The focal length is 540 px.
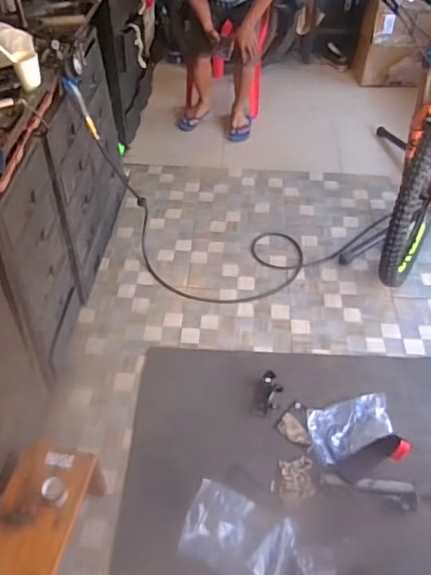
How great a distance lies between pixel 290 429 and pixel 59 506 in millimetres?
739

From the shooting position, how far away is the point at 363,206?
8.277 ft

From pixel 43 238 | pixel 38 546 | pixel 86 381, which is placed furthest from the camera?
pixel 86 381

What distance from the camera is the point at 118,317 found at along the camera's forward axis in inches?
86.29

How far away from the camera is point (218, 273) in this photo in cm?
227.7

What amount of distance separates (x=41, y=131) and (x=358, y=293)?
1.343m

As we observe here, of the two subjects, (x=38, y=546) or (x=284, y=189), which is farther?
(x=284, y=189)

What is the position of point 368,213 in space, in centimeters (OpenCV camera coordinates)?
(71.8, -34.9, 251.1)

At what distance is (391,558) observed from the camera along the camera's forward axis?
4.970ft

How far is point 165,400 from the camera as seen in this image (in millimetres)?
1896

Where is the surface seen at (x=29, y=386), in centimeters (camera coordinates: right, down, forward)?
(-56.1, 29.5, 168.0)

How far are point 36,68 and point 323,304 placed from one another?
1335mm

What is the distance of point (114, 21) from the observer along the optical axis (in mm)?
2295

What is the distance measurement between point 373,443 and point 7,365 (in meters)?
1.085

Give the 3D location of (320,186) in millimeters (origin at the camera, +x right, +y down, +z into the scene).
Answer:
(537, -517, 2730)

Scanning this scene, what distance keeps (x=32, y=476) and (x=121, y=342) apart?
2.260ft

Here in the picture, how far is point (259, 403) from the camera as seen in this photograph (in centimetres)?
183.6

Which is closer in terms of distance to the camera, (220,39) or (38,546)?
(38,546)

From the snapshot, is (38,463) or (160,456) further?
(160,456)

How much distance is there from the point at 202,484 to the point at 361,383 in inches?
26.40

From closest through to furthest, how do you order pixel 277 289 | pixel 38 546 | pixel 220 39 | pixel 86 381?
pixel 38 546, pixel 86 381, pixel 277 289, pixel 220 39

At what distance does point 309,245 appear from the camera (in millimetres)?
2374

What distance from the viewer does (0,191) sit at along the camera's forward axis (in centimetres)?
135.3
